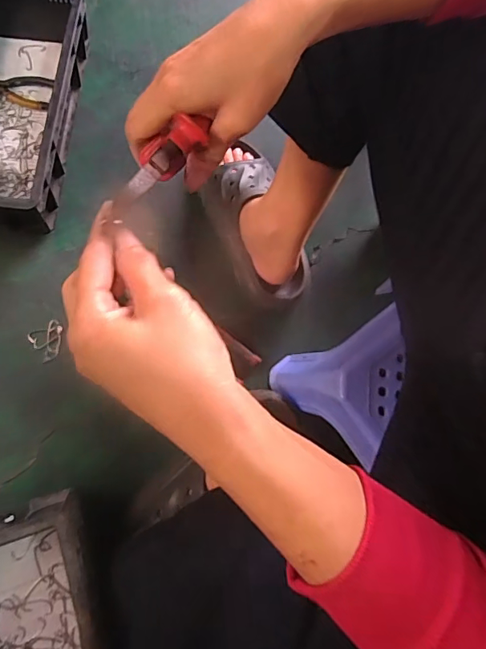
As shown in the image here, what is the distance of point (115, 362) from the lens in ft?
0.684

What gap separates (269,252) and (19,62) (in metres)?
0.480

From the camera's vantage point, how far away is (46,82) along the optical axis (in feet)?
1.960

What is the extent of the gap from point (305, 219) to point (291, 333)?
0.621 ft

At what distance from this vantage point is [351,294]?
2.200 feet

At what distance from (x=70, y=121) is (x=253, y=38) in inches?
18.50

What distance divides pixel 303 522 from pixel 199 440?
0.052m

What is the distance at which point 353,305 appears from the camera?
668 millimetres

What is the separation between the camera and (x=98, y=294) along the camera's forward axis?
0.224 m

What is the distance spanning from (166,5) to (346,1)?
1.881ft

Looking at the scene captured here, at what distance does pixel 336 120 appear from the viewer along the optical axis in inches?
25.84

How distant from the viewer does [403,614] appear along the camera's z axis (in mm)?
231

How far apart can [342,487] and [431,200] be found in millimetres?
534

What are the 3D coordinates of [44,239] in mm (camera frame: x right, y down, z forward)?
(-267, -117, 575)

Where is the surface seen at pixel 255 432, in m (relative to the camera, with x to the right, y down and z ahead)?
(0.001, 0.041, 0.215)

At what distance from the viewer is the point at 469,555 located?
0.896ft

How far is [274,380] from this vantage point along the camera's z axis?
629mm

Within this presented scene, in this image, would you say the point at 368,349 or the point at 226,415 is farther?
the point at 368,349

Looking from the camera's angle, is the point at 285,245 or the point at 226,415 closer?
the point at 226,415

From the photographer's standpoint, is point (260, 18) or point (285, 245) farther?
point (285, 245)

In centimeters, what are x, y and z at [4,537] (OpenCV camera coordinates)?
(-22.3, 18.6, 44.2)
